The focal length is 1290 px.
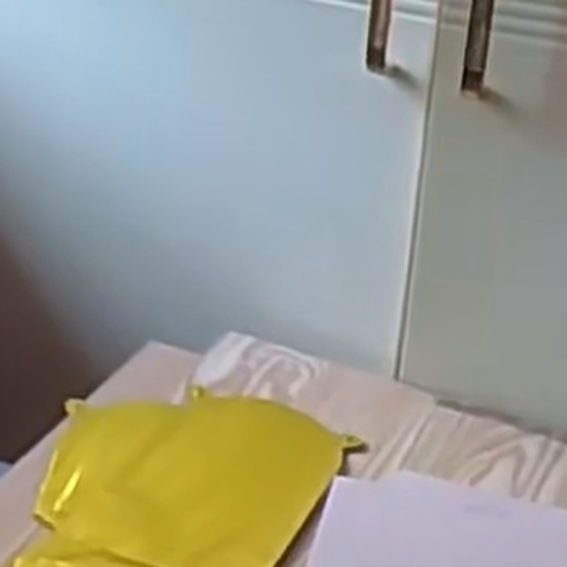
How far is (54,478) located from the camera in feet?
2.64

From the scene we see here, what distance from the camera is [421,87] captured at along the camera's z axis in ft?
2.83

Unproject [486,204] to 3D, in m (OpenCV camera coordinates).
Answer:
(0.135, -0.052, 0.868)

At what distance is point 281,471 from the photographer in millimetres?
827

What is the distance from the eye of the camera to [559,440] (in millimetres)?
894

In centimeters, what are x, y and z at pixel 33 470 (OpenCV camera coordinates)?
(-15.9, 11.9, 81.6)

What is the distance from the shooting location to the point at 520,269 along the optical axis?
87.8 cm

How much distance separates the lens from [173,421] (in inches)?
34.33

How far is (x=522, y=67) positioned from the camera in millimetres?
817

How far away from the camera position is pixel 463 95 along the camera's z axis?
33.07 inches

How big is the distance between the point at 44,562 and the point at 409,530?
0.717ft

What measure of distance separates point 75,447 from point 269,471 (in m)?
0.13

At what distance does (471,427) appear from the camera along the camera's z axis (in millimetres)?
899

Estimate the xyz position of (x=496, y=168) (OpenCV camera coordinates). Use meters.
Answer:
(0.139, -0.075, 0.857)
